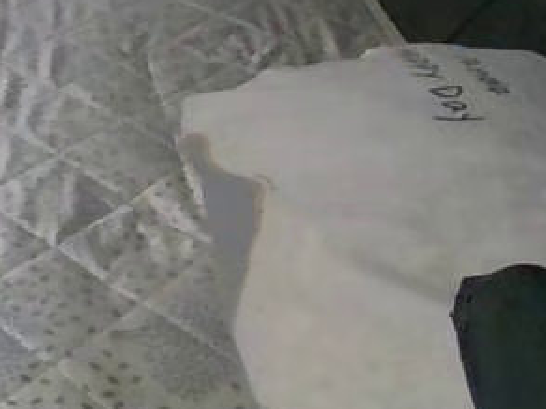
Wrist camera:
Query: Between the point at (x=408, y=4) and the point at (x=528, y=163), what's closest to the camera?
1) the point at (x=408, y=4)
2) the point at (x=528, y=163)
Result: 2) the point at (x=528, y=163)
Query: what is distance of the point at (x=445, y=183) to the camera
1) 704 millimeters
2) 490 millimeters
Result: 2) 490 millimeters
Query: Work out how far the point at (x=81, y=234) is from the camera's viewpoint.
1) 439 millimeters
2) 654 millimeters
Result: 2) 654 millimeters
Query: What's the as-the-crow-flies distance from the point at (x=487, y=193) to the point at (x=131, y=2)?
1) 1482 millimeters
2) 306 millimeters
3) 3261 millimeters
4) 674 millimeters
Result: 4) 674 millimeters
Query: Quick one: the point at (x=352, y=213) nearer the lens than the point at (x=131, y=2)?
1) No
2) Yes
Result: 2) Yes
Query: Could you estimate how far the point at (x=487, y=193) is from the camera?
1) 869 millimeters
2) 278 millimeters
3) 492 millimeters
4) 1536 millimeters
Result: 3) 492 millimeters
